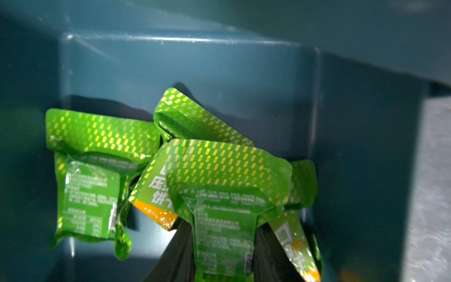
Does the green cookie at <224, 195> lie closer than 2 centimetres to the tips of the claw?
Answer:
no
